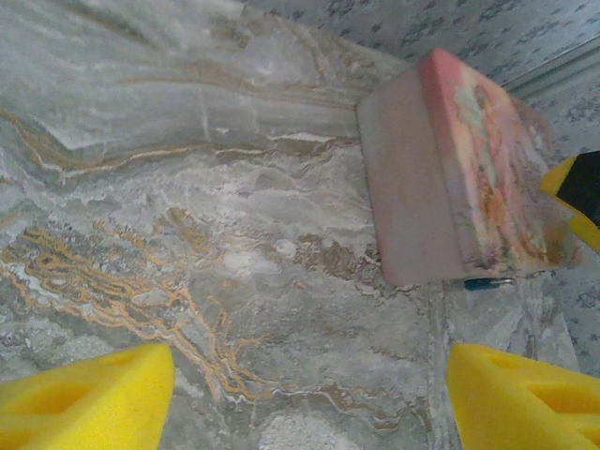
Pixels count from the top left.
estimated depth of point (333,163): 303mm
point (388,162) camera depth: 306mm
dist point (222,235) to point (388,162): 157mm
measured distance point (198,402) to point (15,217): 123mm
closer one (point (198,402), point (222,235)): point (198,402)
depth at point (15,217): 160mm
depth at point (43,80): 180mm
